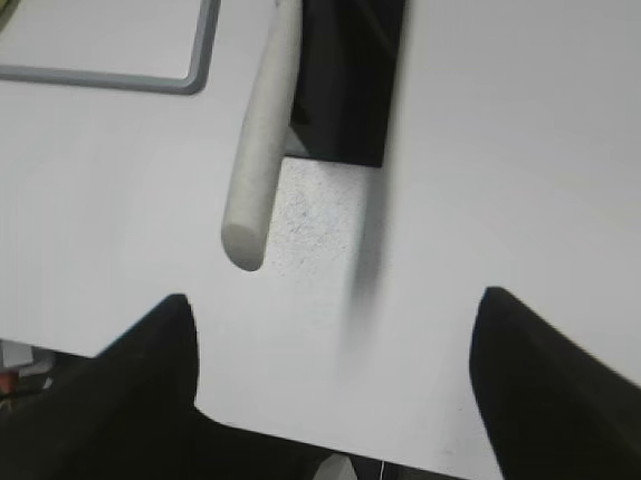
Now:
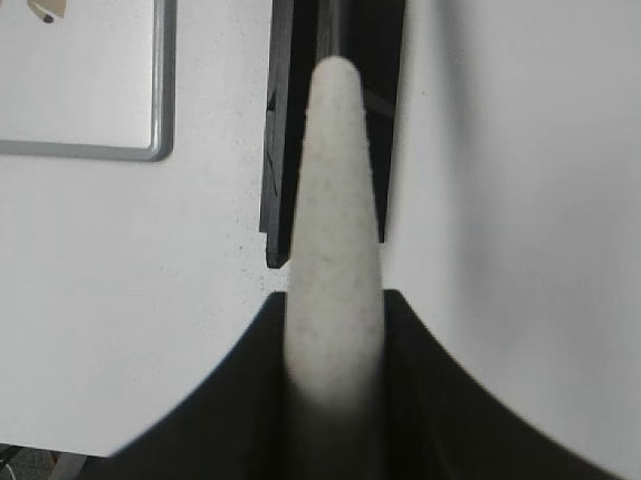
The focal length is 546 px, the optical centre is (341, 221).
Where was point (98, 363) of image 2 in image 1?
[109, 272]
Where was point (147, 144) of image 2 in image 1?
[185, 75]
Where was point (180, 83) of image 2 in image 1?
[219, 34]
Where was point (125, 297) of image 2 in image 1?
[144, 212]
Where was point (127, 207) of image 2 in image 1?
[160, 132]
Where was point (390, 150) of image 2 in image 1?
[391, 88]
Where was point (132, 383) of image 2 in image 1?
[136, 293]
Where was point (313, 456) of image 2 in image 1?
moved
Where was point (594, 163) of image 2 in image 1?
[573, 104]
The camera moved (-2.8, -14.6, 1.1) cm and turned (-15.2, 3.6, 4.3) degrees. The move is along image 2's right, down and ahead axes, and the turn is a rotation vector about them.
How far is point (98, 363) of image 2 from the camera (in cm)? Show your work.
Same point in image 1: (109, 272)
Lens distortion: small
With the camera's turn undone = (109, 272) rotated by (15.2, -3.6, -4.3) degrees = (65, 145)
Shift in y = 145 - 363 = -218 px
Pixels from centre = 145 - 221 = -76 px
Depth = (focal length · move down - pixels from centre · move ahead) / shift = (546 · (-14.6) - (-76) · 1.1) / (-218) = (-7971.6 - (-83.6)) / (-218) = -7888 / (-218) = 36.2 cm
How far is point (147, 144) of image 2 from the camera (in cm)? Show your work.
Same point in image 1: (185, 75)
Lens distortion: small
With the camera's turn undone = (185, 75) rotated by (15.2, -3.6, -4.3) degrees = (108, -86)
Shift in y = -86 - 144 = -230 px
Pixels from centre = -86 - 221 = -307 px
Depth = (focal length · move down - pixels from centre · move ahead) / shift = (546 · (-14.6) - (-307) · 1.1) / (-230) = (-7971.6 - (-337.7)) / (-230) = -7633.9 / (-230) = 33.2 cm
